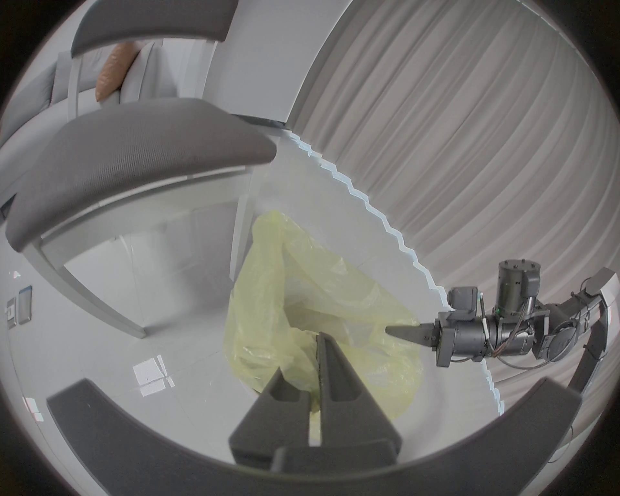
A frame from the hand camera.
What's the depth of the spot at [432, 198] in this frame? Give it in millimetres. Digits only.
1020
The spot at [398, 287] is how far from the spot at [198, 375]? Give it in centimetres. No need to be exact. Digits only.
99
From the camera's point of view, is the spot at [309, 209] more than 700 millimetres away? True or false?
True.
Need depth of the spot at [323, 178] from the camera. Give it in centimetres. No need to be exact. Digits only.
132
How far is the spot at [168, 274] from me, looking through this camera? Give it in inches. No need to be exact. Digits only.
17
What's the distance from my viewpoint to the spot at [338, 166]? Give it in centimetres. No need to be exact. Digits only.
142
